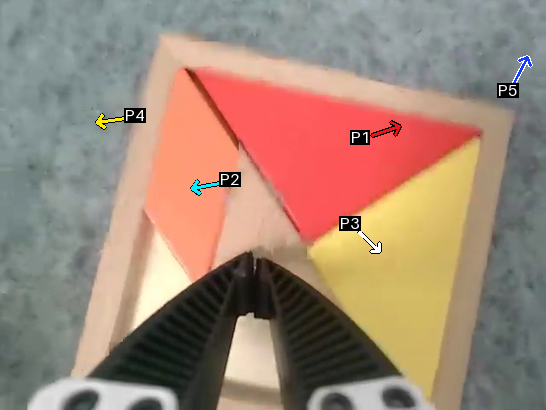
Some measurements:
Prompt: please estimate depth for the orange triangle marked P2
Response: 13.3cm

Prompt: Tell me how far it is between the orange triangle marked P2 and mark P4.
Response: 4.2cm

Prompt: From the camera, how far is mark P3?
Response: 13.0cm

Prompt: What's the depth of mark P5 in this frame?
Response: 13.9cm

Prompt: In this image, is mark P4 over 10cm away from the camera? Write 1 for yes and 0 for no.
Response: 1

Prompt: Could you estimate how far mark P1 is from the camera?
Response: 13.5cm

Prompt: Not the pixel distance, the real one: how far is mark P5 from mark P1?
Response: 5.4cm

